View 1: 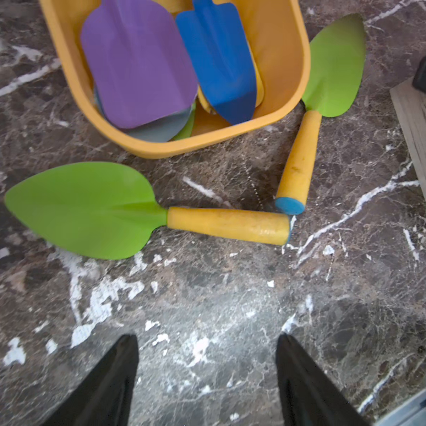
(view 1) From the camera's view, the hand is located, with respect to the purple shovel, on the right.
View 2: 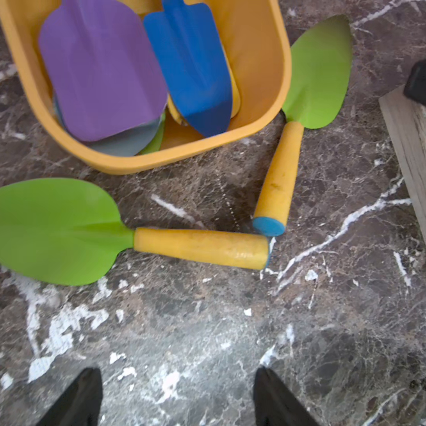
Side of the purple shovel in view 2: left.
